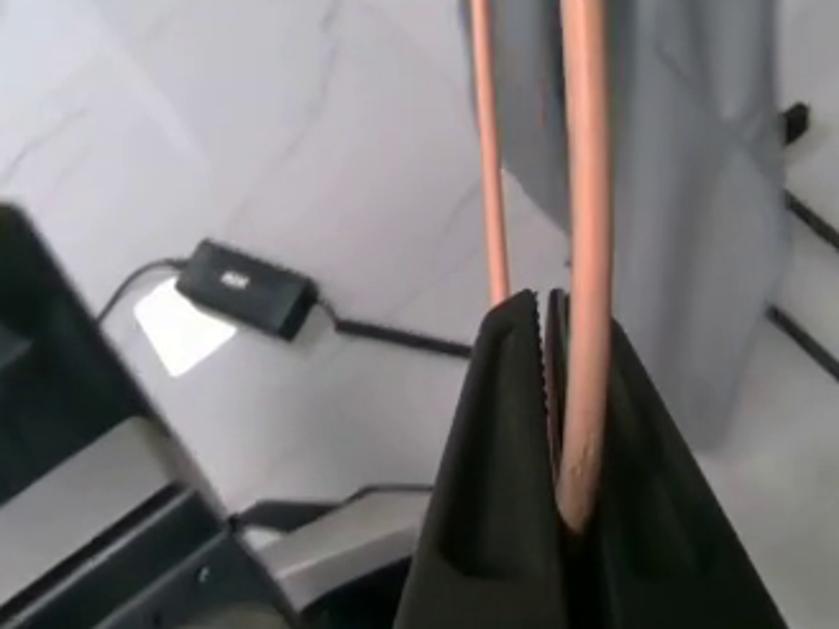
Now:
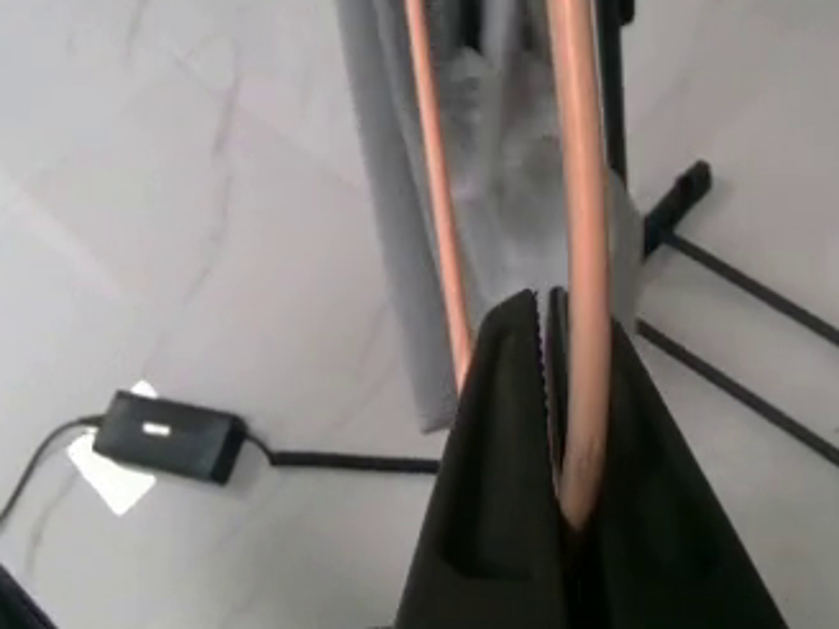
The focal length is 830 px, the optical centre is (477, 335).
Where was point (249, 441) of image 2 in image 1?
[318, 305]
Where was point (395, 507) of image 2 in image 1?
[444, 385]
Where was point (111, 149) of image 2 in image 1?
[224, 9]
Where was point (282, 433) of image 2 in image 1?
[350, 303]
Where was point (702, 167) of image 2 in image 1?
[800, 109]
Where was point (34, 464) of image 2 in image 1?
[118, 296]
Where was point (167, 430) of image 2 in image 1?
[244, 282]
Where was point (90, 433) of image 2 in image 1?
[174, 275]
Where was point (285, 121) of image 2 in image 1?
[395, 5]
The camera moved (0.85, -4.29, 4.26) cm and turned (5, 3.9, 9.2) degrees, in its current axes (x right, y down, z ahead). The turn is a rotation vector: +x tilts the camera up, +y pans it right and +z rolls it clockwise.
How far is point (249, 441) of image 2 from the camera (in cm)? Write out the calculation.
In image 1: (318, 305)
Lens distortion: small
Without the rotation = (318, 305) rotated by (-5, -3.9, -9.2) degrees = (261, 408)
Parallax in y = 408 - 441 = -33 px
Pixels from centre = 408 - 335 = 73 px
Depth = (focal length · move down - pixels from centre · move ahead) / parallax = (830 · (-4.29) - 73 · 4.26) / (-33) = (-3560.7 - 310.98) / (-33) = -3871.68 / (-33) = 117.3 cm
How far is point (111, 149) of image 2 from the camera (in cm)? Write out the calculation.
In image 1: (224, 9)
Lens distortion: small
Without the rotation = (224, 9) rotated by (-5, -3.9, -9.2) degrees = (126, 131)
Parallax in y = 131 - 149 = -18 px
Pixels from centre = 131 - 335 = -204 px
Depth = (focal length · move down - pixels from centre · move ahead) / parallax = (830 · (-4.29) - (-204) · 4.26) / (-18) = (-3560.7 - (-869.04)) / (-18) = -2691.66 / (-18) = 149.5 cm
